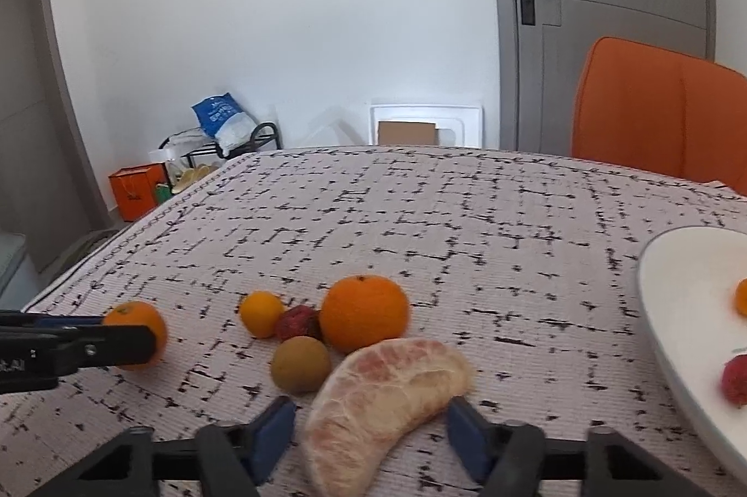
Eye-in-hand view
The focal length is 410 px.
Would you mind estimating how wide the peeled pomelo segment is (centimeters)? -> 3.9 centimeters.
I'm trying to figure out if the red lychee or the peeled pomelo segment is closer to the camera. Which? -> The peeled pomelo segment.
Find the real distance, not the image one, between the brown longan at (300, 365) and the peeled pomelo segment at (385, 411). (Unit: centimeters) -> 4.7 centimeters.
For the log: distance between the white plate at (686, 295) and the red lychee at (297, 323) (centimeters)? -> 21.8 centimeters.
